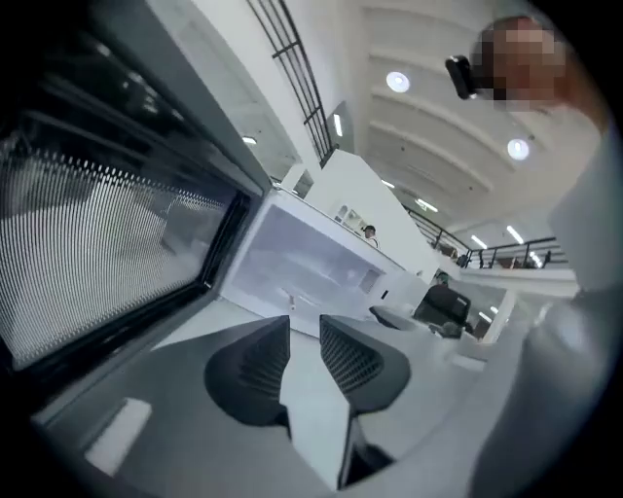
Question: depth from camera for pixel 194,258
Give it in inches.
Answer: Approximately 6.0 inches.

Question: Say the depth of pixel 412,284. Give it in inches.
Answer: The depth is 10.8 inches.

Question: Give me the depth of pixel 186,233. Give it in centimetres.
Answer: Pixel 186,233 sits about 12.1 centimetres away.

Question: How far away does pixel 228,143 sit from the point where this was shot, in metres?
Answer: Approximately 0.086 metres.

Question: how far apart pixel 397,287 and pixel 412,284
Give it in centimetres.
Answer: Roughly 3.8 centimetres.

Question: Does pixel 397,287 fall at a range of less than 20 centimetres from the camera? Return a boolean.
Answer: false

